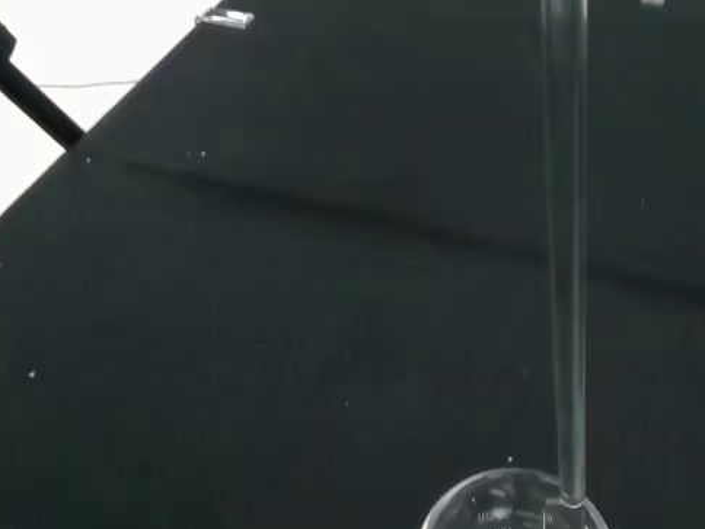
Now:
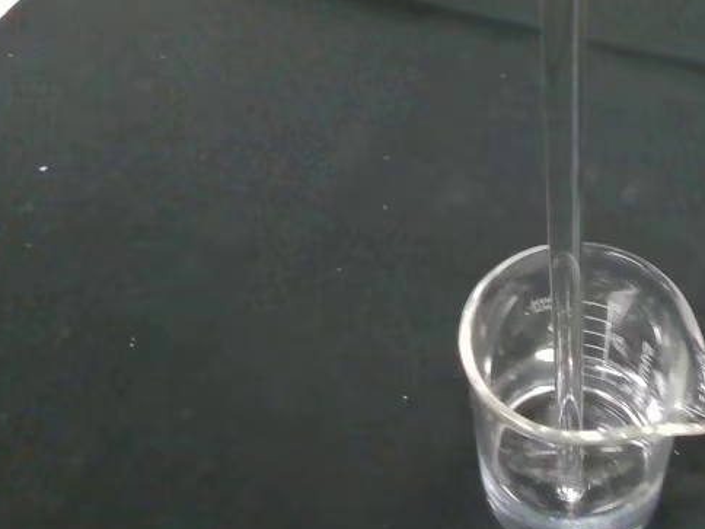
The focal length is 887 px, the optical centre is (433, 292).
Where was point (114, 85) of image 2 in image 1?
[98, 294]
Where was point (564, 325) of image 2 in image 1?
out of view
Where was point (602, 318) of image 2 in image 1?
[538, 525]
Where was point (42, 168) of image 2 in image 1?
[31, 374]
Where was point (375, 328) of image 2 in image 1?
[340, 524]
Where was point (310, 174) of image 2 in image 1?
[279, 376]
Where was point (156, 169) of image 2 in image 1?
[138, 375]
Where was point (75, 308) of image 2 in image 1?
[63, 513]
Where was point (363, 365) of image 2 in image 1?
out of view
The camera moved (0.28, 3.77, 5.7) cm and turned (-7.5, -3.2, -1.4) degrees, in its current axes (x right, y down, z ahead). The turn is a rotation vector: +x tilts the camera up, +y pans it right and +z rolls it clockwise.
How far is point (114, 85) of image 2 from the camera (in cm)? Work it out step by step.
Match in image 1: (98, 294)
Lens distortion: small
With the camera's turn undone = (98, 294) rotated by (7.5, 3.2, 1.4) degrees = (152, 171)
Disparity in y = 171 - 85 = 86 px
Pixels from centre = 171 - 292 = -121 px
Depth = (focal length * move down - pixels from centre * move ahead) / disparity = (887 * 3.77 - (-121) * 5.7) / 86 = (3343.99 - (-689.7)) / 86 = 4033.69 / 86 = 46.9 cm
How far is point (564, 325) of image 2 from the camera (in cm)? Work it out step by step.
Match in image 1: out of view, so can't triangulate
Depth by eye ~ 29.8 cm
